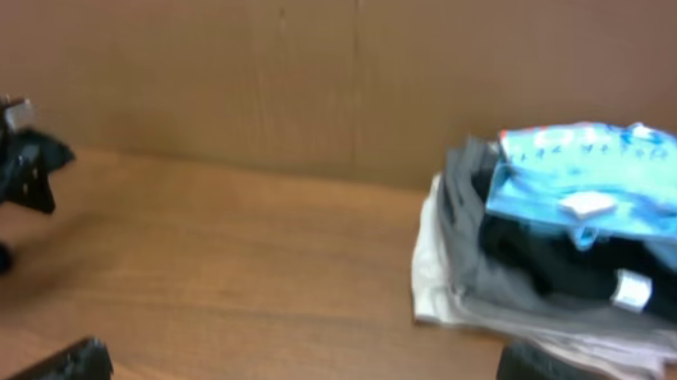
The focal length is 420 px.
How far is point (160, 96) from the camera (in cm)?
69.0
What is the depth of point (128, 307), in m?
0.517
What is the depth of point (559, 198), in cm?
40.6
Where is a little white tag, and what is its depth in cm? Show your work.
Pixel: (632, 294)
Edge pixels: (626, 309), (638, 274)
Size in the image = √((638 − 626)² + (309 − 274)²) = 37 px
Physical size ≈ 3.6 cm
Depth = focal length × physical size ÷ size in the image = 420 × 3.6 ÷ 37 = 40.9 cm
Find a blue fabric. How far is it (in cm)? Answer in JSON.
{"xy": [627, 164], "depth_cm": 40.1}
